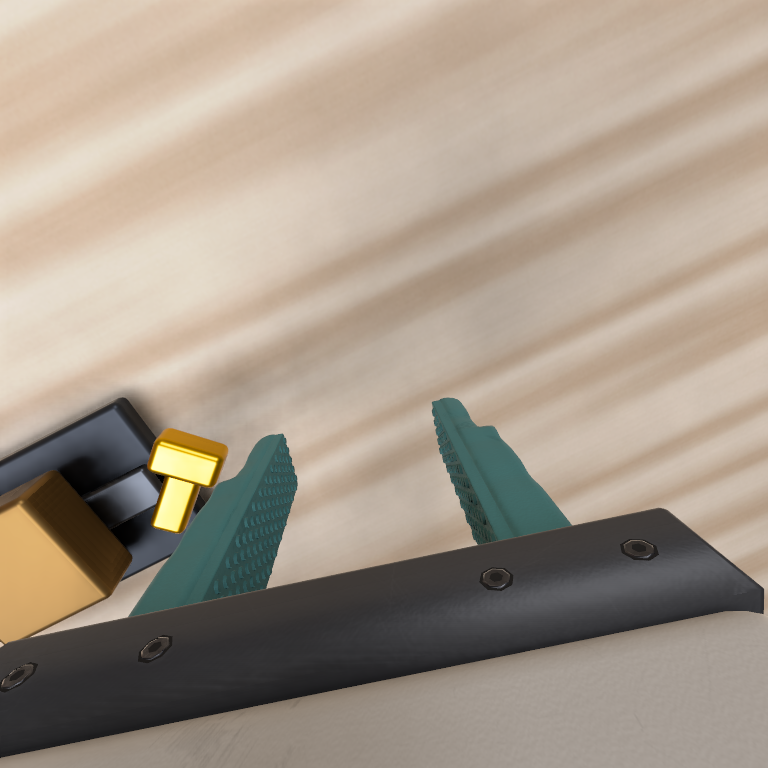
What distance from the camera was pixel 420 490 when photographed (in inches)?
9.48

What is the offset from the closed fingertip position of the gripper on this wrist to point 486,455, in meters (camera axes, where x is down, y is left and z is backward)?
(-0.005, -0.037, 0.061)

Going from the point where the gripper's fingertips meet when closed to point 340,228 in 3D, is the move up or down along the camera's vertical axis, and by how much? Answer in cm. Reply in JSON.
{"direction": "up", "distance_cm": 9.2}

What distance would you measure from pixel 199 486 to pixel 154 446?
2.7 centimetres

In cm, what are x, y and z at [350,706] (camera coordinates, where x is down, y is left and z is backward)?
(3.6, 0.4, -4.9)

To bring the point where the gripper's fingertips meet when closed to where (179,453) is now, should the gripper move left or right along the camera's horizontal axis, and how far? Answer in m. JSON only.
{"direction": "left", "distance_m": 0.067}

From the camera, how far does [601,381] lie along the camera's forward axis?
0.767 ft

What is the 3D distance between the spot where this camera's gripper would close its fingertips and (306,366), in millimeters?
52

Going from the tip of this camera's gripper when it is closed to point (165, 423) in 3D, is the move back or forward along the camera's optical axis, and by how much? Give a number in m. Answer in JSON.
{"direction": "forward", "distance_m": 0.028}

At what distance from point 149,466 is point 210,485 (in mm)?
23

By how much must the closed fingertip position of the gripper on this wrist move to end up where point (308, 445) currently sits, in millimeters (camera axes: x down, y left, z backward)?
(6, 30, -41)

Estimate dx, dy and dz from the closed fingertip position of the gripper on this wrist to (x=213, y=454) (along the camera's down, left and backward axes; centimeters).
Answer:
(0.2, 5.6, 1.5)

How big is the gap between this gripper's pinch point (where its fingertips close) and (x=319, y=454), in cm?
5.1

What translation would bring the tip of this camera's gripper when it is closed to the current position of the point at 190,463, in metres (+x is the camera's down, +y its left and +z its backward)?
(0.005, 0.064, 0.017)

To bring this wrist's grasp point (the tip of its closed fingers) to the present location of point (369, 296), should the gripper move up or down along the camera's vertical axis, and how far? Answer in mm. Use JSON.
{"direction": "up", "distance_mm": 65}

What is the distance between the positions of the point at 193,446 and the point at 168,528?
0.042m

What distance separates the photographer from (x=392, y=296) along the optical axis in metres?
0.207

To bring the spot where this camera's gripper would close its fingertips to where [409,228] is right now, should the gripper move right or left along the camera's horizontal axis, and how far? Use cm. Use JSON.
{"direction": "right", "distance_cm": 2.0}

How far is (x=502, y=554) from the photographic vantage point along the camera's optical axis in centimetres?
6.9

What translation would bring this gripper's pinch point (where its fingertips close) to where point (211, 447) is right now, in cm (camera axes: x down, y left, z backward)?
(0.0, 5.8, 1.2)
